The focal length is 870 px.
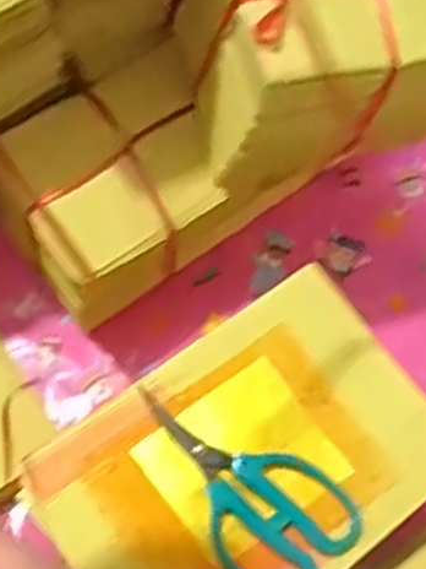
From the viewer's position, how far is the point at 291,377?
0.546 m

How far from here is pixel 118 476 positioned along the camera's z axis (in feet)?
1.676

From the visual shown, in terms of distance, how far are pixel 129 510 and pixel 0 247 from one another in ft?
0.982

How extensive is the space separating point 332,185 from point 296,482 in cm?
30.7

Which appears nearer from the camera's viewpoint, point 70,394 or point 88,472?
point 88,472

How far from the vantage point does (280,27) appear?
19.68 inches

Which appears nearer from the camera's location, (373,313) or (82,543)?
(82,543)

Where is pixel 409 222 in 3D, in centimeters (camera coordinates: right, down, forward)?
(16.2, -4.9, 75.1)

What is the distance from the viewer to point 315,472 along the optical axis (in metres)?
0.523

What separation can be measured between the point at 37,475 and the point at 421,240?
396 mm

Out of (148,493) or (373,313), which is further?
(373,313)

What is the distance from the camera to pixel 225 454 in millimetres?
524

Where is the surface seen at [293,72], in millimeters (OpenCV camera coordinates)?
(43, -113, 497)

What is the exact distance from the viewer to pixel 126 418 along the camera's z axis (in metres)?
0.525

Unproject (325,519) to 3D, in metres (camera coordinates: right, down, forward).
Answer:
(0.067, 0.140, 0.514)

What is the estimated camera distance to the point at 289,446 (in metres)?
0.531

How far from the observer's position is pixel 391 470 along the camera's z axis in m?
0.530

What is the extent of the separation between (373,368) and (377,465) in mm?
60

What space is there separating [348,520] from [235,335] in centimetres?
13.2

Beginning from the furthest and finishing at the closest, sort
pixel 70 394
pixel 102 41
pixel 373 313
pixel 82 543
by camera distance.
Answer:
pixel 373 313 → pixel 70 394 → pixel 102 41 → pixel 82 543

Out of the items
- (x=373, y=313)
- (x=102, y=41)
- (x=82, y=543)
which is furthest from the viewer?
(x=373, y=313)

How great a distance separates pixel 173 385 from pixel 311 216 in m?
0.259

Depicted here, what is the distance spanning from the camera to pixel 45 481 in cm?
50.7
